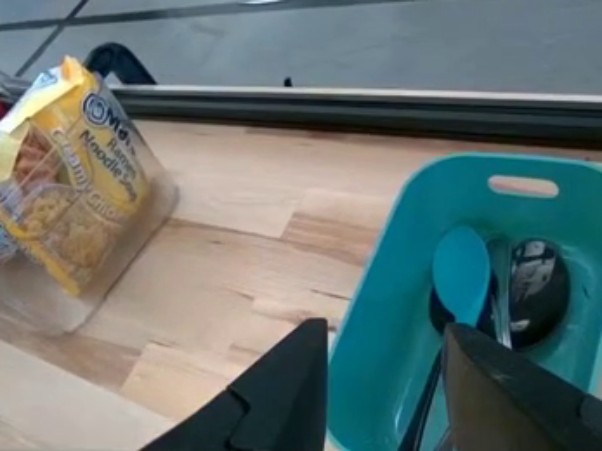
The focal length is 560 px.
Prompt: Depth to the teal plastic utensil tray at (x=582, y=320), please. (in mm) Roughly is fine. Number only.
Response: 259

Prompt: Which of pixel (x=228, y=215) and pixel (x=165, y=411) is at the greater distance from the camera?
Response: pixel (x=228, y=215)

Prompt: i need the depth for pixel (x=536, y=71)
(in mm) Roughly is fine. Number only.
Response: 1547

Prompt: Order pixel (x=214, y=127) and pixel (x=132, y=392) by distance to the camera: which is closest?
Response: pixel (x=132, y=392)

Prompt: Now determine: pixel (x=351, y=368) or pixel (x=13, y=436), which is farther from the camera?
Response: pixel (x=13, y=436)

Prompt: Work out how far pixel (x=165, y=411) is from pixel (x=214, y=127). (in mm) Roughly is fine. Number only.
Response: 245

